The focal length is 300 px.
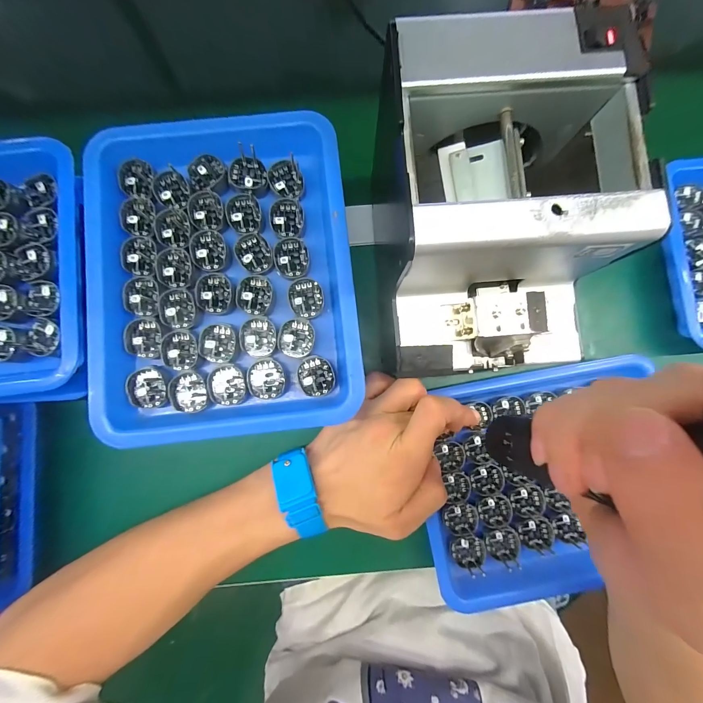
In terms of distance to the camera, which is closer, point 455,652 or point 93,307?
point 93,307

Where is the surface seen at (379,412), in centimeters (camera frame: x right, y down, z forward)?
(2.1, 4.6, 22.7)

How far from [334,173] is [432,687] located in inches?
16.63

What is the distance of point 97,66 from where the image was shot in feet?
3.088

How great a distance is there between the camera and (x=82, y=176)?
21.1 cm

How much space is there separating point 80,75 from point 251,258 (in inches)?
50.73

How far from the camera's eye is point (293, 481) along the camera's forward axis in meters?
0.216

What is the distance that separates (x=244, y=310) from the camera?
0.214 m

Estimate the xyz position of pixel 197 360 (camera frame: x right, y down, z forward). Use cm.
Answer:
(-10.6, 0.6, 20.9)

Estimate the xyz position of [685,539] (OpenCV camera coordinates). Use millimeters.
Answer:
(89, 50, 81)

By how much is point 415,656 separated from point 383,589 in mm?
62

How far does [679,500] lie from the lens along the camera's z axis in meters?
0.083

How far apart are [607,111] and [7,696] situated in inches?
18.71

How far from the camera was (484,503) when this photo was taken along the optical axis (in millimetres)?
258

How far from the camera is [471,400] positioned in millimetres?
264

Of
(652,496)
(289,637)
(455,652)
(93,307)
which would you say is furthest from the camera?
(289,637)

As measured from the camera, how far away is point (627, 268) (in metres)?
0.298

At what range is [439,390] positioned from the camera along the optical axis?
0.272 metres

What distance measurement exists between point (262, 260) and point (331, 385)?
10.2 centimetres

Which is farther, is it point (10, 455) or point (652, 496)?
point (10, 455)

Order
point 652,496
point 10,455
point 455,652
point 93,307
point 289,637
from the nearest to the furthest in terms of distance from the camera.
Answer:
point 652,496 → point 93,307 → point 10,455 → point 455,652 → point 289,637

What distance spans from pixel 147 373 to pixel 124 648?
18.3 centimetres

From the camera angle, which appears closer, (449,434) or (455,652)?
(449,434)
